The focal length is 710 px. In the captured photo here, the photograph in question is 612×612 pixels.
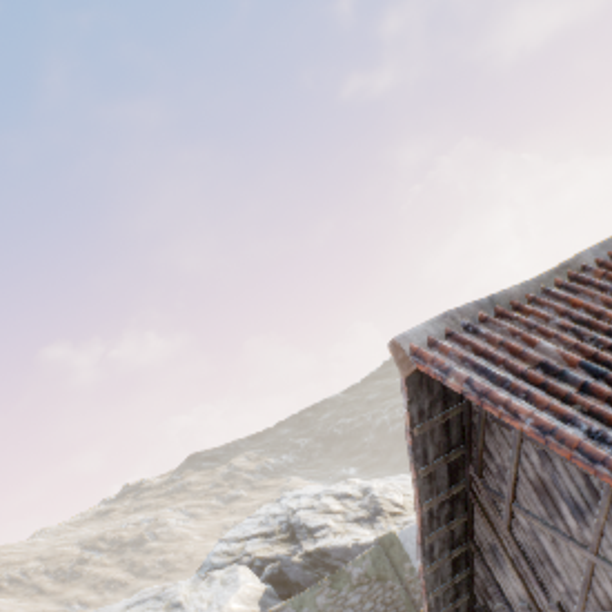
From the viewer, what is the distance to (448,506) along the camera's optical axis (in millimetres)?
6940

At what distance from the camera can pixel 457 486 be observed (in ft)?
22.5

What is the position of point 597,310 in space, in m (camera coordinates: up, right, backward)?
(-0.07, 2.49, -5.93)

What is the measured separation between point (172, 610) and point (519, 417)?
23.3m

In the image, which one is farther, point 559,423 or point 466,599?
point 466,599

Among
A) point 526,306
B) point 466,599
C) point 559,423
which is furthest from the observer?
point 466,599

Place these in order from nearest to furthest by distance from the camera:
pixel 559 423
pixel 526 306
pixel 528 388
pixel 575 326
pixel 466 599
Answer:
pixel 559 423 → pixel 528 388 → pixel 575 326 → pixel 526 306 → pixel 466 599

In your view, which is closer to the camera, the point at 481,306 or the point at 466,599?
the point at 481,306

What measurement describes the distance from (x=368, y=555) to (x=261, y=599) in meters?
4.78

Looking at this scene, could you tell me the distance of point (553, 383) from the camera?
5051mm

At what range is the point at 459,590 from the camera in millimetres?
7590

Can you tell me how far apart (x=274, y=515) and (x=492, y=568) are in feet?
98.0

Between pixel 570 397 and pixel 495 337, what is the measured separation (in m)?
1.00

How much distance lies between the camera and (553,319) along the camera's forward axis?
233 inches

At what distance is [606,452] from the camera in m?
4.31

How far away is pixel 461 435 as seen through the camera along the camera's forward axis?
6665mm

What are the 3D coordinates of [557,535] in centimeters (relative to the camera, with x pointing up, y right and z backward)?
(-205, 223, -592)

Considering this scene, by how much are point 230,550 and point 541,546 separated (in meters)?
28.5

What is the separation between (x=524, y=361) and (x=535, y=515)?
5.49 ft

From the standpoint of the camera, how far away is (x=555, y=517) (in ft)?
19.4

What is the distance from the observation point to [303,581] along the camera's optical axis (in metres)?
25.6

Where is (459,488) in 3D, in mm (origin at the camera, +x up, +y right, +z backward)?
(-1878, 1566, -6903)
